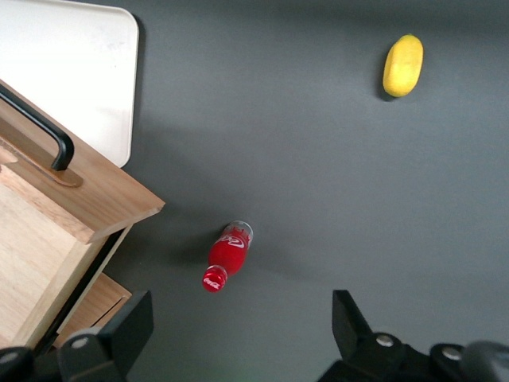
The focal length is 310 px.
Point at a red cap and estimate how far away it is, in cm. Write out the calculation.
Location: (216, 276)
Opposite edges: (209, 291), (220, 266)
Size in the image = sqrt((220 - 209)**2 + (291 - 266)**2) = 27 px
Actual size ~ 3.3 cm
Distance = focal length * actual size / size in the image = 310 * 3.3 / 27 = 37.9 cm
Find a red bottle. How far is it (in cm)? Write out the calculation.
Location: (228, 251)
Opposite edges: (211, 249), (241, 264)
Size in the image = sqrt((241 - 211)**2 + (264 - 249)**2) = 34 px
Actual size ~ 5.0 cm
Distance = focal length * actual size / size in the image = 310 * 5.0 / 34 = 45.6 cm
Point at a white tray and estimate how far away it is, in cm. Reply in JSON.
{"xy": [69, 53], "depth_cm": 53.3}
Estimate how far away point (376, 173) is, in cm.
52.1
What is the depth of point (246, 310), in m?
0.590
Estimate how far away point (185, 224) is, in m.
0.571
